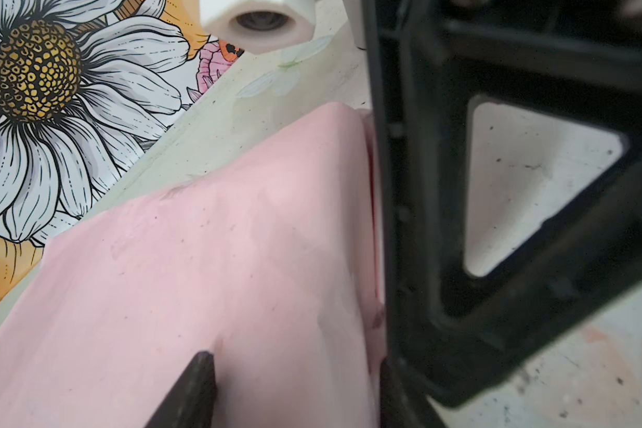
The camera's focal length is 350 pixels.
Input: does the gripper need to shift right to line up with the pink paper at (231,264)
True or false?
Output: false
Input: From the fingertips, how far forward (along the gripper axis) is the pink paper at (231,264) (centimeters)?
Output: approx. 2.8 centimeters
